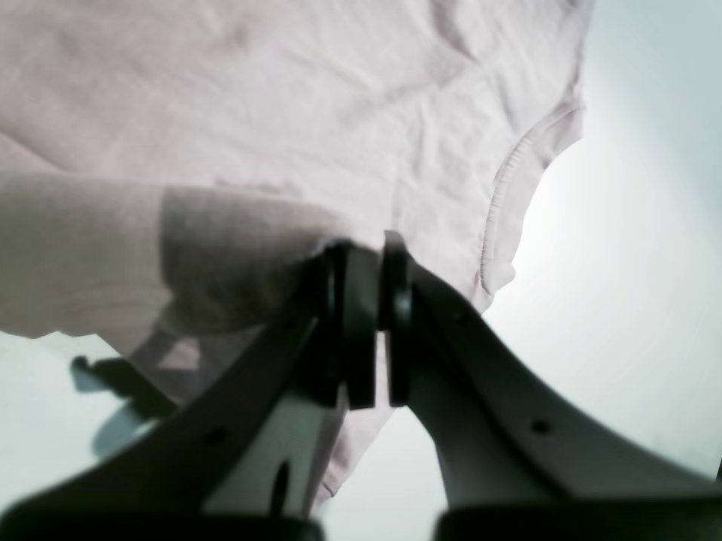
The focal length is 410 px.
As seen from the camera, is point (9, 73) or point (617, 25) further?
point (617, 25)

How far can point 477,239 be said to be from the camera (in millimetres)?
266

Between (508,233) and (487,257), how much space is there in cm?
2.7

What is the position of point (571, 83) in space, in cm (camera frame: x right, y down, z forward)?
(16.2, -14.4, 31.1)

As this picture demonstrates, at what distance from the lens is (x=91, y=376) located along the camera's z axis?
16.9 centimetres

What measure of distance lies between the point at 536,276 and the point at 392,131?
150mm

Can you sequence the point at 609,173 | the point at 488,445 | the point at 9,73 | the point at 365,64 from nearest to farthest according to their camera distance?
the point at 488,445 < the point at 9,73 < the point at 365,64 < the point at 609,173

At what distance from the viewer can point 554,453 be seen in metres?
0.05

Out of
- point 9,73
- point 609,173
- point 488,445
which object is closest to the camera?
point 488,445

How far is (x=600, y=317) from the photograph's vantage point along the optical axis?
33.6 centimetres

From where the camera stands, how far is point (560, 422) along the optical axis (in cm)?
5.7

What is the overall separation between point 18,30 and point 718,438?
67.9 centimetres

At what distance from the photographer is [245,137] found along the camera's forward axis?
19.9 cm

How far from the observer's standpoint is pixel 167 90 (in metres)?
0.18

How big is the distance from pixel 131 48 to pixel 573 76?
29.9 cm

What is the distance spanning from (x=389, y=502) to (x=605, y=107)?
0.34 metres

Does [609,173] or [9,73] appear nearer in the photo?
[9,73]

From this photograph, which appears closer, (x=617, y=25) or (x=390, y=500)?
(x=390, y=500)

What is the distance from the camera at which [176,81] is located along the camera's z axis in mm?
185

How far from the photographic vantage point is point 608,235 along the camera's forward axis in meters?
0.34

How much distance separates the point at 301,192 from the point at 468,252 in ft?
0.38

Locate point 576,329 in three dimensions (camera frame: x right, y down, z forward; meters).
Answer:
(0.171, 0.047, 0.320)

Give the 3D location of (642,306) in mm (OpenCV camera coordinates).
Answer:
(259, 33, 368)
